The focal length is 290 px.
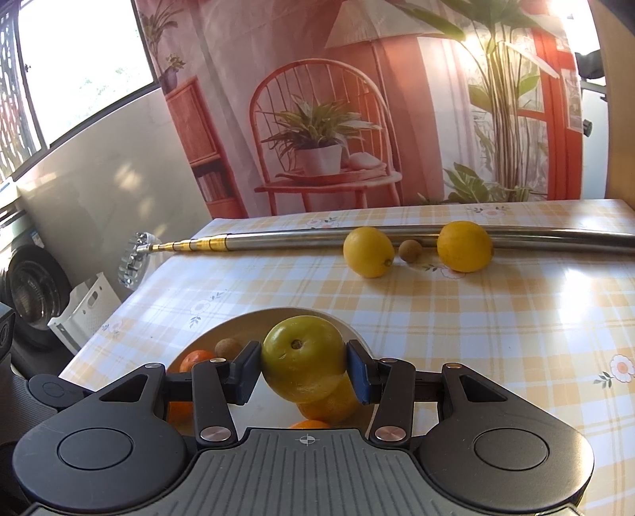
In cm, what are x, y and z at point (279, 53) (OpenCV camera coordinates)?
(-6.5, -59.4, 62.3)

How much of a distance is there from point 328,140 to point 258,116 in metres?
0.224

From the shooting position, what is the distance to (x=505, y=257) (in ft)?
0.972

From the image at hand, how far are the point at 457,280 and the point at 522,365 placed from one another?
0.419 ft

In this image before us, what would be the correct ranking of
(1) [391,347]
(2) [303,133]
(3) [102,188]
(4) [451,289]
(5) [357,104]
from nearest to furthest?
1. (1) [391,347]
2. (4) [451,289]
3. (5) [357,104]
4. (2) [303,133]
5. (3) [102,188]

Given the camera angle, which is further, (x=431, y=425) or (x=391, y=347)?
(x=391, y=347)

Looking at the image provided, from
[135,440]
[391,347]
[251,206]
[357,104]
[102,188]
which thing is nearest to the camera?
[135,440]

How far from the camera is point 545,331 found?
0.201 m

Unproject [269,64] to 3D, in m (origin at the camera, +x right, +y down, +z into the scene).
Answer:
(-0.093, -0.580, 0.654)

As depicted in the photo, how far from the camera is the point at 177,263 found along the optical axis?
1.762 ft

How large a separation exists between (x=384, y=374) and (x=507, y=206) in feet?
1.472

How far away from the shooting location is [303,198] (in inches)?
35.53

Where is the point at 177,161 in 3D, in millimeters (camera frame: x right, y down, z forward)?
(-570, -526, 1190)

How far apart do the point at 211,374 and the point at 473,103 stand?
0.731m

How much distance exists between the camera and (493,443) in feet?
0.152

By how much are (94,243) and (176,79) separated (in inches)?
35.11

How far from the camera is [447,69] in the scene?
490 mm

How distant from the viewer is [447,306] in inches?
10.66

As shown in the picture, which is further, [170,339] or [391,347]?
[170,339]

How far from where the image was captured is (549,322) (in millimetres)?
204

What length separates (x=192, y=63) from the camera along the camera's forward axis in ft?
2.380

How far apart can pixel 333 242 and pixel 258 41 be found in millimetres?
655

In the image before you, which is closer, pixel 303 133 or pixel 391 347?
pixel 391 347
